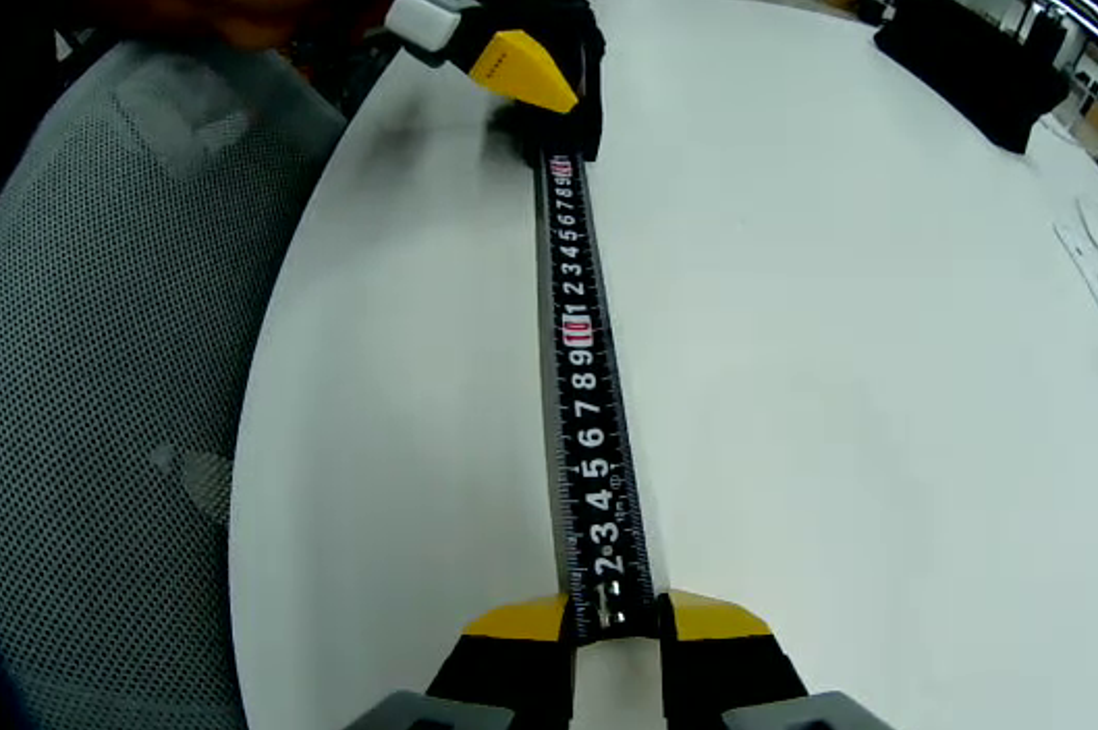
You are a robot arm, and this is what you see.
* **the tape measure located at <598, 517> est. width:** 2.3cm
